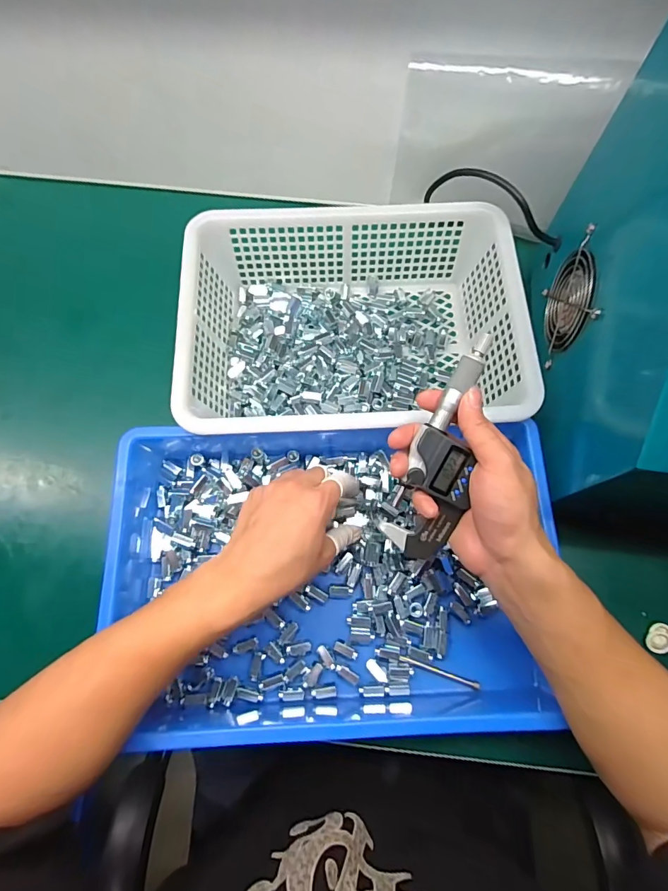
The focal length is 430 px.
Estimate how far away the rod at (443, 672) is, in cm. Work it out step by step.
Opposite edges: (399, 657), (479, 687)
True span ≈ 7.4 cm
Span in the image = √((479 - 399)² + (687 - 657)²) = 85 px
Depth = focal length × true span / span in the image = 430 × 7.4 / 85 = 37.4 cm
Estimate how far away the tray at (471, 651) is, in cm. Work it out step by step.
Opposite edges: (106, 545), (558, 545)
True span ≈ 38.9 cm
Span in the image = 558 - 106 = 452 px
Depth = focal length × true span / span in the image = 430 × 38.9 / 452 = 37.0 cm
